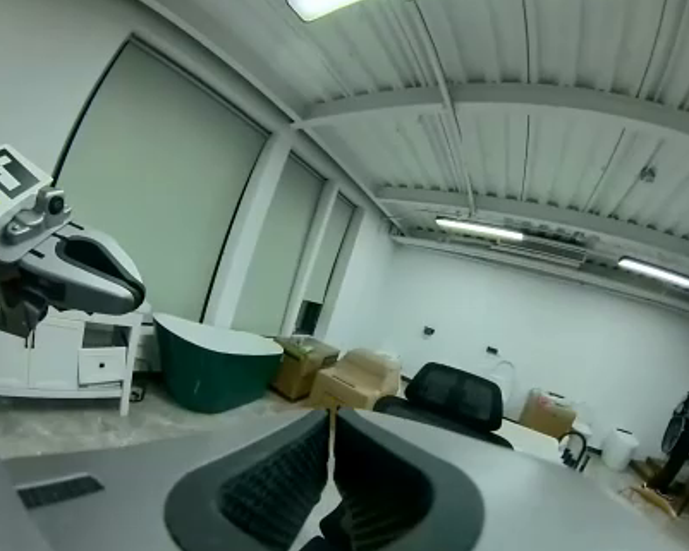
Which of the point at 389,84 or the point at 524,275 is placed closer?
the point at 389,84

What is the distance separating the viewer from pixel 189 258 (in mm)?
2195

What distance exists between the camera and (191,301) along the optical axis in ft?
7.514

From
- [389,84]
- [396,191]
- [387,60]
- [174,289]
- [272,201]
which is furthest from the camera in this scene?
[396,191]

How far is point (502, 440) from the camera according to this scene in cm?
73.2

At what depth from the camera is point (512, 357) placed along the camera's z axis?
3.641 meters

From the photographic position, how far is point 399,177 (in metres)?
3.416

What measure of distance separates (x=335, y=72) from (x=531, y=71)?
1.467 m

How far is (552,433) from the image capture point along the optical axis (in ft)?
8.586

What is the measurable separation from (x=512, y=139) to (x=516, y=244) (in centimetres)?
208.7

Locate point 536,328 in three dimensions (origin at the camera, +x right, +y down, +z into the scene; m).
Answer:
(3.047, 0.827, 3.530)

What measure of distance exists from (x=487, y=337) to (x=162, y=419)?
4.405 m

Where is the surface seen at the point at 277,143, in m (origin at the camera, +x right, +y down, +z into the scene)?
(-0.685, -1.369, 2.470)

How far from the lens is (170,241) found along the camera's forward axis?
201.2cm

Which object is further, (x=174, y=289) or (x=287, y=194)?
(x=287, y=194)

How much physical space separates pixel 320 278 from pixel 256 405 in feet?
6.866

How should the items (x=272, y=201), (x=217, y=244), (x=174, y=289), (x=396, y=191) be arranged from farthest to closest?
(x=396, y=191)
(x=272, y=201)
(x=217, y=244)
(x=174, y=289)

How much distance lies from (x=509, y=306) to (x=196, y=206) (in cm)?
452.9

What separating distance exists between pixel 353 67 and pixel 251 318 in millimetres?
2687

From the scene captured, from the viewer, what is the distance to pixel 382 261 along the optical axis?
188.98 inches

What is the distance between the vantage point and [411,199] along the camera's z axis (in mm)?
3530

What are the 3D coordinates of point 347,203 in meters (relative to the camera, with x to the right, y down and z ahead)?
(0.055, -1.128, 3.971)
